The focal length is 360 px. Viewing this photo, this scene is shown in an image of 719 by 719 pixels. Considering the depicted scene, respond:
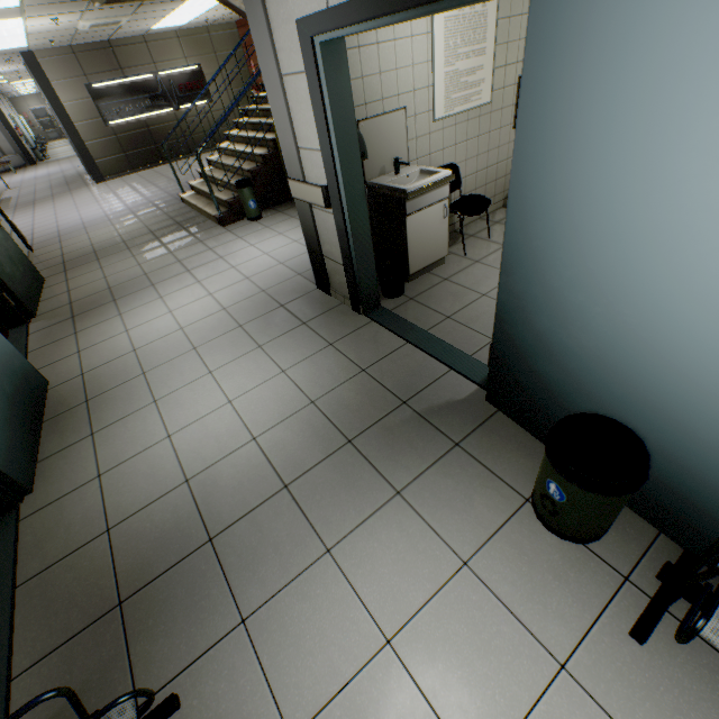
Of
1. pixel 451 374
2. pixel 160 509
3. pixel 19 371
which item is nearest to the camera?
pixel 160 509

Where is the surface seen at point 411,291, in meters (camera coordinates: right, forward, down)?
(0.55, 3.79, -0.72)

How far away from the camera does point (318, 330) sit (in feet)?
11.5

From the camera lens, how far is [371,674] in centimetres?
152

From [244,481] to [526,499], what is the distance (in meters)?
1.71

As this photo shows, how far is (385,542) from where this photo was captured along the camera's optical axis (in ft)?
6.30

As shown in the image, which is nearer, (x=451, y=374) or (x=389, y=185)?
(x=451, y=374)

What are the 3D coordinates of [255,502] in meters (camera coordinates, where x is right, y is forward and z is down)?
(-0.64, 2.21, 0.88)

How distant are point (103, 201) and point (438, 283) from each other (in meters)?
10.0

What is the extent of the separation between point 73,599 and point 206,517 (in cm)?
74

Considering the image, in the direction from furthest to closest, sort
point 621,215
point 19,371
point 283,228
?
1. point 283,228
2. point 19,371
3. point 621,215

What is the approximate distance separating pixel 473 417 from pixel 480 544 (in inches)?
32.9

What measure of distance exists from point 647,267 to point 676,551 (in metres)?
1.38

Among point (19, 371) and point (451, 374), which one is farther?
point (19, 371)

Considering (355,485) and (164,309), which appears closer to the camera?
(355,485)

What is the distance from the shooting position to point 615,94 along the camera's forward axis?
1.13 meters

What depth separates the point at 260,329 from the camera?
367 centimetres

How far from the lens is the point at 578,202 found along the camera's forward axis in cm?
138

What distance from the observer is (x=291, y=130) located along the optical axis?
2.96 m

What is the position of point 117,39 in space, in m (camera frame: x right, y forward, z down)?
(-7.08, 10.51, -9.34)

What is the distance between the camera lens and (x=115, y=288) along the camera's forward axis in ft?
16.5

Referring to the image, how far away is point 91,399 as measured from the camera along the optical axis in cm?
323

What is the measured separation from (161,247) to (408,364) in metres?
5.21
